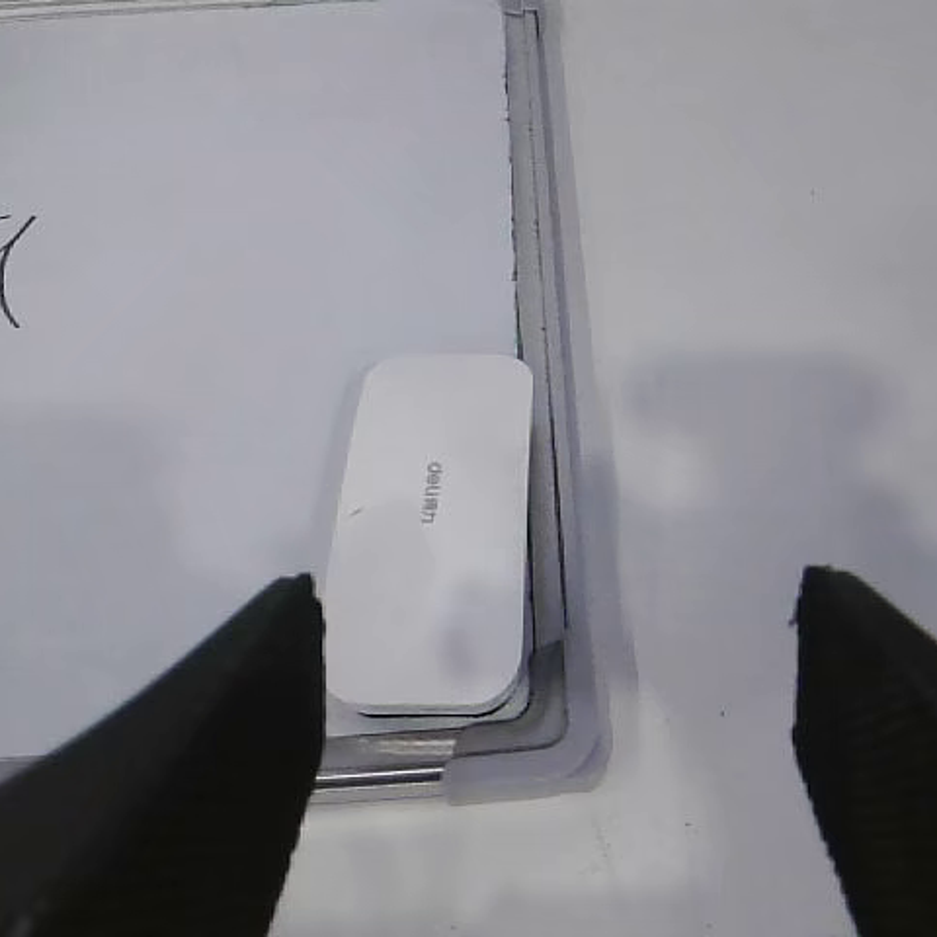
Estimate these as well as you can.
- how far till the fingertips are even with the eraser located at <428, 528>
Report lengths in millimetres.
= 170
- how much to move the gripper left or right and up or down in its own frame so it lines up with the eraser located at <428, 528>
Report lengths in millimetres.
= left: 38, down: 83
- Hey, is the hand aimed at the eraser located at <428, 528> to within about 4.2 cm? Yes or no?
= No
